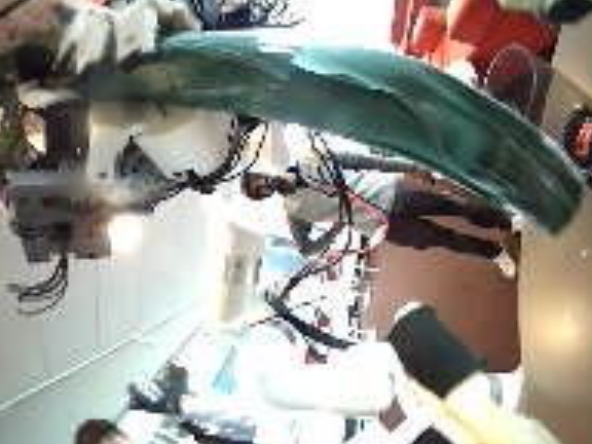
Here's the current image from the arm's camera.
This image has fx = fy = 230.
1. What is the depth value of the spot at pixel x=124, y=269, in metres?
I'd say 1.860 m.
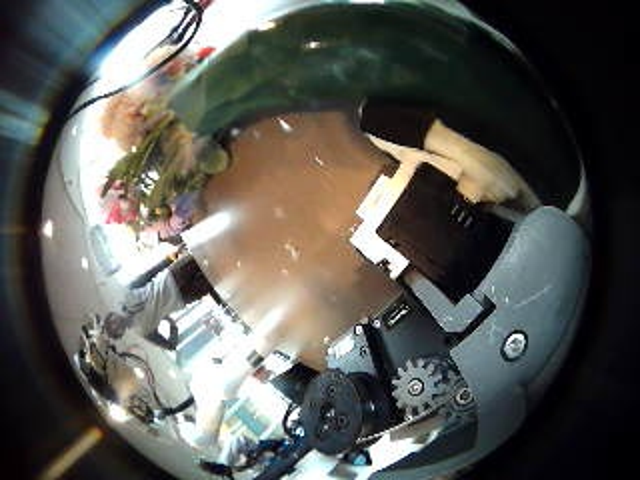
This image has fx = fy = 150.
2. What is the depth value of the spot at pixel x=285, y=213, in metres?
I'd say 0.107 m.
